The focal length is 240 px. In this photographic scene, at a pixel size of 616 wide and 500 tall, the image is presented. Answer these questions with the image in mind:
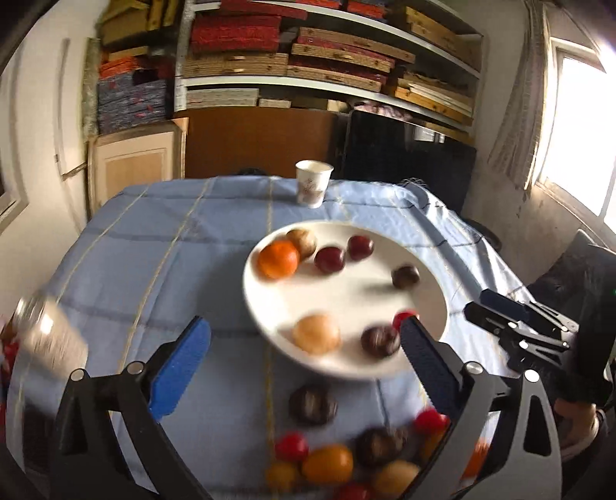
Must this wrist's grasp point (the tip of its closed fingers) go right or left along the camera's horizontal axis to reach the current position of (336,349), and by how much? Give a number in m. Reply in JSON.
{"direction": "right", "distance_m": 0.031}

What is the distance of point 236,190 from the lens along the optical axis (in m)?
0.507

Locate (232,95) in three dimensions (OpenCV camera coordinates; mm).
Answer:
(-385, -844, 1014)

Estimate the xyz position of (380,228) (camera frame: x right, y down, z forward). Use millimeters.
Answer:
(151, -50, 454)

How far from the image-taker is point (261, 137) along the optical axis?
1127 millimetres

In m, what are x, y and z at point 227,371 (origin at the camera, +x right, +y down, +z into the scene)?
(-0.074, 0.113, 0.199)

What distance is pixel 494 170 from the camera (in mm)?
1138

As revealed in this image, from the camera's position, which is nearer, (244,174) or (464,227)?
(464,227)

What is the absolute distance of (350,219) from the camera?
0.468m

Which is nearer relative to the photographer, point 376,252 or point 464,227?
point 376,252

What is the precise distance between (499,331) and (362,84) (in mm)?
1351

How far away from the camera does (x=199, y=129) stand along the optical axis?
1.038m

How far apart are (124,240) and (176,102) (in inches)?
42.33

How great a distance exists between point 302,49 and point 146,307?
1283 millimetres

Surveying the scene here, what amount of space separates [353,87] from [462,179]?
37.19 inches

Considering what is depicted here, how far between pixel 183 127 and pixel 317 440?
131.2 centimetres

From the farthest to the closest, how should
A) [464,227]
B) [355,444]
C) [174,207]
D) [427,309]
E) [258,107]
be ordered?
1. [258,107]
2. [464,227]
3. [174,207]
4. [427,309]
5. [355,444]

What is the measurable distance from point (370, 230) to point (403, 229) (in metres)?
0.142

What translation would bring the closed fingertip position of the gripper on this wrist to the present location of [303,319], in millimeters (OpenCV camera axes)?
(-1, 28, 88)

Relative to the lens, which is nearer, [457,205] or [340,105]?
[340,105]

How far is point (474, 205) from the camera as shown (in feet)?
4.502

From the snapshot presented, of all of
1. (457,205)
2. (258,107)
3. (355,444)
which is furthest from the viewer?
(457,205)

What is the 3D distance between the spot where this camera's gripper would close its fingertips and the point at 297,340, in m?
0.089

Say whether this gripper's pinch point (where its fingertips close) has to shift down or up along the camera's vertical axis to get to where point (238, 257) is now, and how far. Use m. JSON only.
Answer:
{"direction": "up", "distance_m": 0.029}

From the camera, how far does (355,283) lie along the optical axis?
0.313 m

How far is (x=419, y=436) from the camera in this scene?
0.154m

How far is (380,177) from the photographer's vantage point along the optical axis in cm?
125.0
